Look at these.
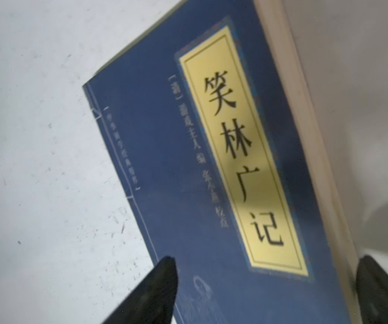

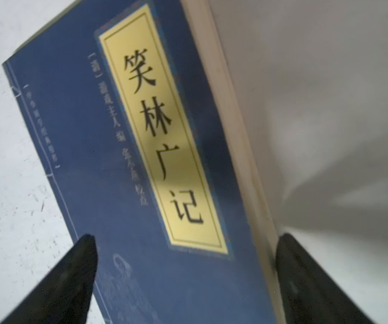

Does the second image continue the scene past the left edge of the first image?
No

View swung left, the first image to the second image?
No

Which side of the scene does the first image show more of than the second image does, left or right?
Left

